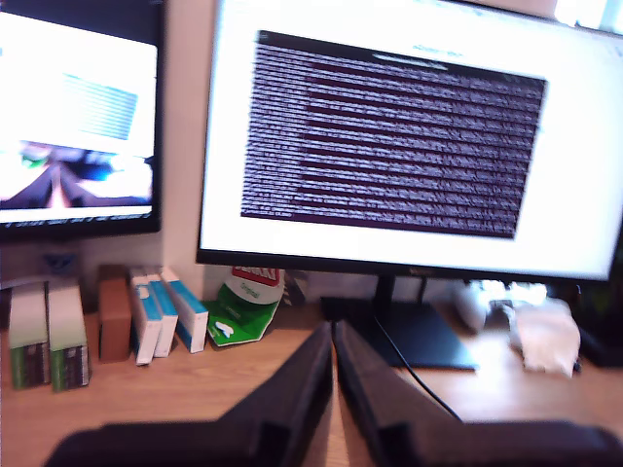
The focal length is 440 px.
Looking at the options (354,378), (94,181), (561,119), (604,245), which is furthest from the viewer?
(604,245)

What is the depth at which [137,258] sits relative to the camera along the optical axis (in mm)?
602

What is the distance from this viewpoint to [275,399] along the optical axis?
8.7 cm

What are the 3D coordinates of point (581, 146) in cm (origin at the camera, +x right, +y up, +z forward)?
(32.3, 12.0, 55.2)

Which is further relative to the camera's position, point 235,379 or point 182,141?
point 182,141

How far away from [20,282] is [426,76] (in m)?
0.523

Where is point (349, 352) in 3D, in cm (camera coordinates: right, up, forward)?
(0.7, -2.7, 10.9)

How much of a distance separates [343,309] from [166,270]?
0.259 m

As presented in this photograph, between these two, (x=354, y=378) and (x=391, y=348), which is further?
(x=391, y=348)

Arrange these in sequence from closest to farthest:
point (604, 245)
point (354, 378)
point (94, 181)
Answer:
point (354, 378) < point (94, 181) < point (604, 245)

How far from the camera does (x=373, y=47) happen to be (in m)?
0.477

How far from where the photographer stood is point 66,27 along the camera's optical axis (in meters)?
0.423

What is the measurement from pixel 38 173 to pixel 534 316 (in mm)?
644

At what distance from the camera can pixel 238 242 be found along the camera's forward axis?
0.502 metres

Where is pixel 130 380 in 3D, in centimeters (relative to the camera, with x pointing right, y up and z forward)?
(-19.8, -14.4, 45.9)

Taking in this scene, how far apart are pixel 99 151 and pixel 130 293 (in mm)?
181

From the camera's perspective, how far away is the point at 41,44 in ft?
1.350

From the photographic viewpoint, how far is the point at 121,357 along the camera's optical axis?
19.17 inches

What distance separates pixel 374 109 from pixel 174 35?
25.6 centimetres

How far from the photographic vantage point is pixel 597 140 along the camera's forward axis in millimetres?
555

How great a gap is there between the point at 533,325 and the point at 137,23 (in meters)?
0.630

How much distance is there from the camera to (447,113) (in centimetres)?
51.0
